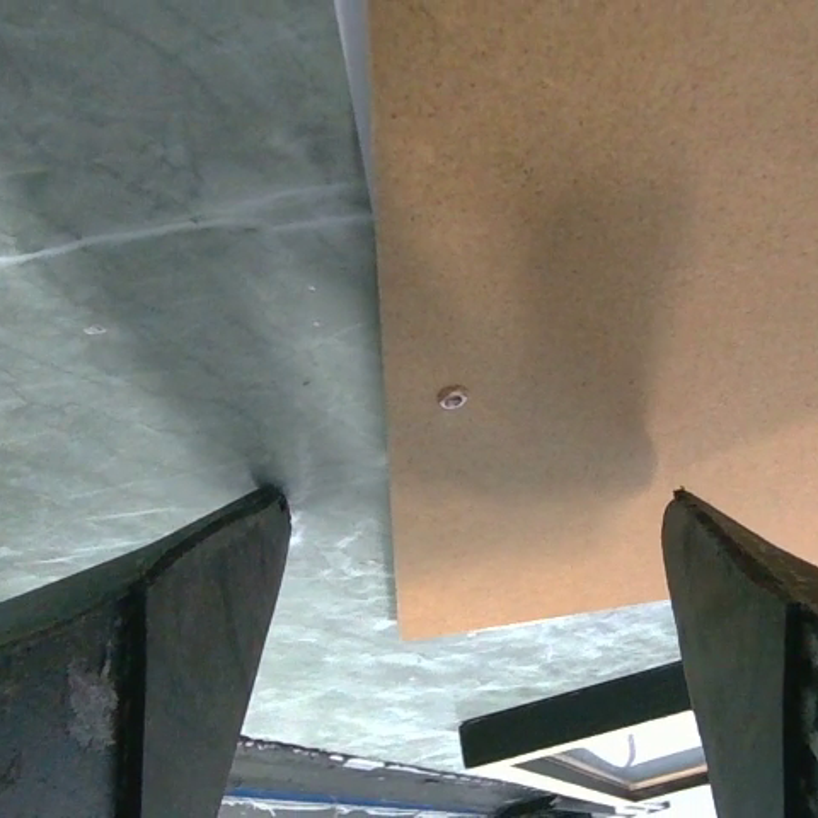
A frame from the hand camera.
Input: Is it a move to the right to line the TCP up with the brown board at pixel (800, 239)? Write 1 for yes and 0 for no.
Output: 1
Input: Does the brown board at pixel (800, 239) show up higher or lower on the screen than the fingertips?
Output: higher
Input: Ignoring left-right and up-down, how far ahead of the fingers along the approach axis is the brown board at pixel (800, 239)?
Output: 11 mm
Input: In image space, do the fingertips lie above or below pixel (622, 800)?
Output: above
